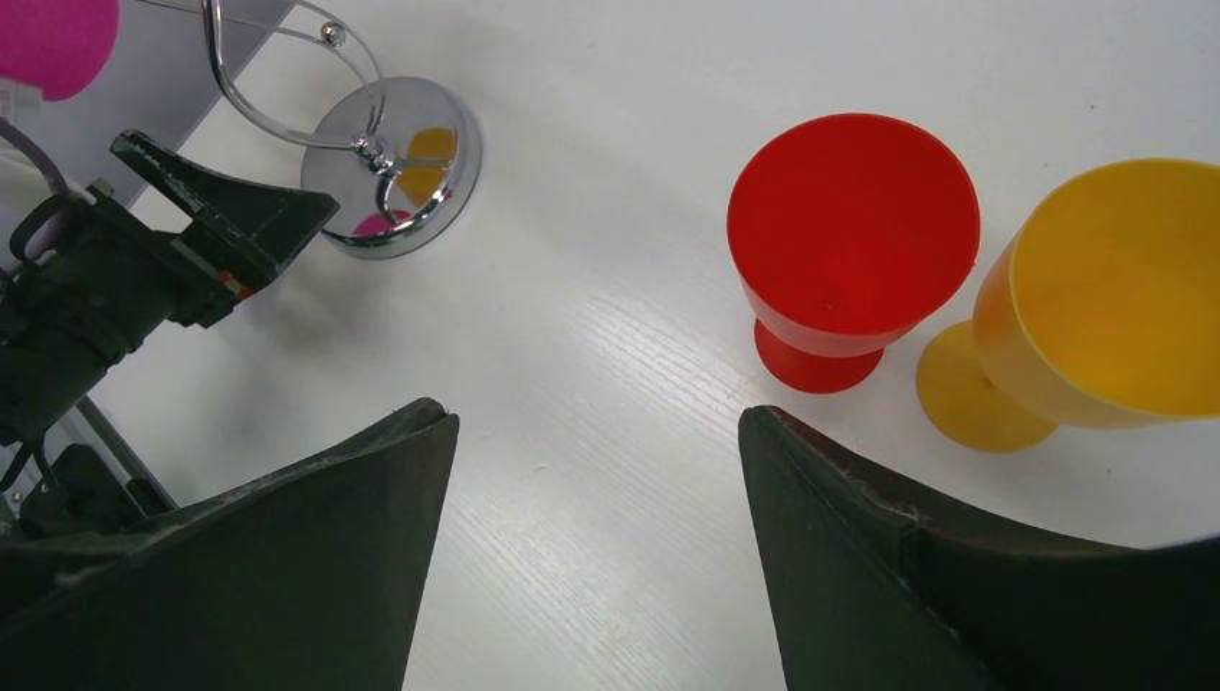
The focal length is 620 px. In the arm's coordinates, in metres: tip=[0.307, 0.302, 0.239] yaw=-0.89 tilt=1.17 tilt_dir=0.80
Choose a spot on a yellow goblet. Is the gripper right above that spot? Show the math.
Yellow goblet: pixel (1086, 346)
Spot straight below the gripper: (703, 481)
Error right in the image ≈ 0.168 m
Error up in the image ≈ 0.045 m
Image right, in the arm's axes = (cos(yaw), sin(yaw)) = (cos(-0.89), sin(-0.89)) = (0.629, -0.777)
Image up, in the arm's axes = (-sin(yaw), cos(yaw)) = (0.777, 0.629)
Move = error right · image right + error up · image up = 0.168 · (0.629, -0.777) + 0.045 · (0.777, 0.629) = (0.141, -0.102) m
New position = tip + move = (0.307, 0.302) + (0.141, -0.102) = (0.448, 0.200) m
Distance to move = √(0.141² + (-0.102)²) = 0.174 m
Lined up (within 0.02 m)? 0.174 ≥ 0.02, so no
